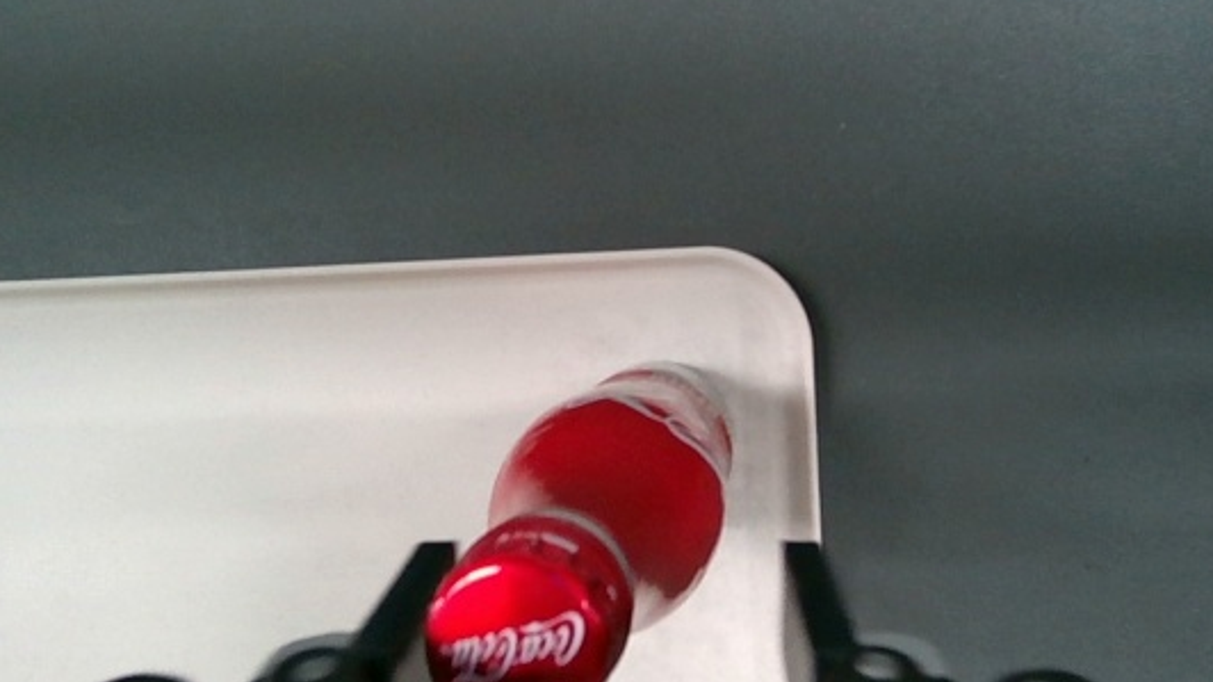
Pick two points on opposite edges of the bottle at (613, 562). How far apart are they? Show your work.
Actual span ≈ 4.4 cm
Endpoints: (491, 498), (682, 598)
Span in the image = √((682 − 491)² + (598 − 498)²) = 216 px
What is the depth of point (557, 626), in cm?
11.9
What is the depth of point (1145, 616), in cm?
29.2
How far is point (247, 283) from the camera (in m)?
0.32
